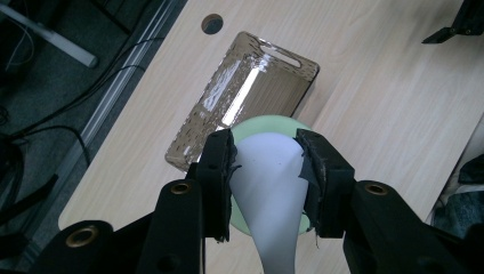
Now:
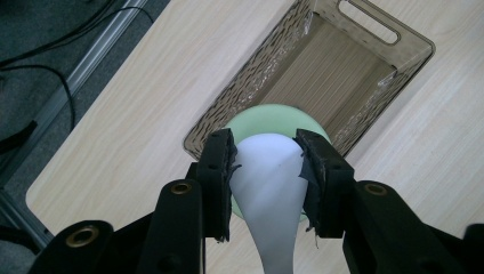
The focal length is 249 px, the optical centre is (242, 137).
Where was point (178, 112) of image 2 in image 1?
[165, 139]
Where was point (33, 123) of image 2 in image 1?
[55, 176]
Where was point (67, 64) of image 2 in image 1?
[80, 121]
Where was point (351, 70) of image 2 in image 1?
[281, 89]
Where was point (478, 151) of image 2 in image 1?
[380, 131]
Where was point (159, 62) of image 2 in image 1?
[147, 105]
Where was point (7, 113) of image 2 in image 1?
[32, 171]
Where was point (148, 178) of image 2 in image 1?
[148, 191]
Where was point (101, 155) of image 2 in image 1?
[112, 180]
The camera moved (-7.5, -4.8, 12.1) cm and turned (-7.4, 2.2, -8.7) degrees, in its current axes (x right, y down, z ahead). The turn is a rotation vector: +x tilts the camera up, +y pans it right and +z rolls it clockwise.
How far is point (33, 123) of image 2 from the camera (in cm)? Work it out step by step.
Match in image 1: (55, 176)
Lens distortion: small
Corrected for the turn = (55, 176) rotated by (7.4, -2.2, 8.7) degrees = (39, 114)
Disparity in y = 114 - 123 = -9 px, too small to triangulate
Estimated depth ≈ 111.3 cm
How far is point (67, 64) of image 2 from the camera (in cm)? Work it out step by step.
Match in image 1: (80, 121)
Lens distortion: small
Corrected for the turn = (80, 121) rotated by (7.4, -2.2, 8.7) degrees = (69, 61)
Disparity in y = 61 - 64 = -3 px, too small to triangulate
Estimated depth ≈ 111.5 cm
